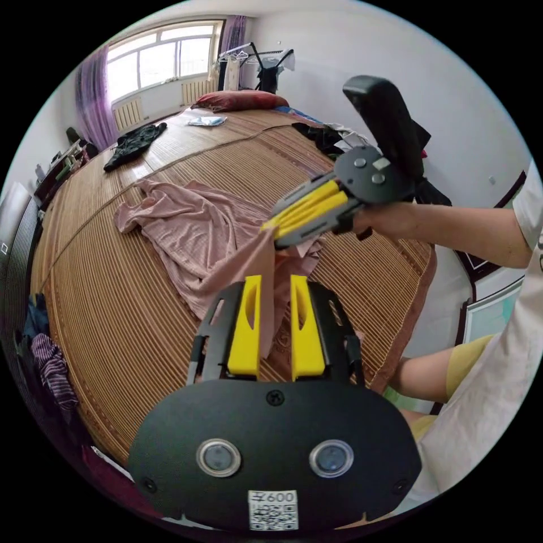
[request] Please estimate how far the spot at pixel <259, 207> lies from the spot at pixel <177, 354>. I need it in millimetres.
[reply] 518
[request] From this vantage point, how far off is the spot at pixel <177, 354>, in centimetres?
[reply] 33
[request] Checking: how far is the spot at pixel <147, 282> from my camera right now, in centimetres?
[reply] 37
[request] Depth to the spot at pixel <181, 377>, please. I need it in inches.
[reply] 12
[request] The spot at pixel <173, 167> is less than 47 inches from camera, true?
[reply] yes
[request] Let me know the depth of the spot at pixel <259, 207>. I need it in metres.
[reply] 0.53
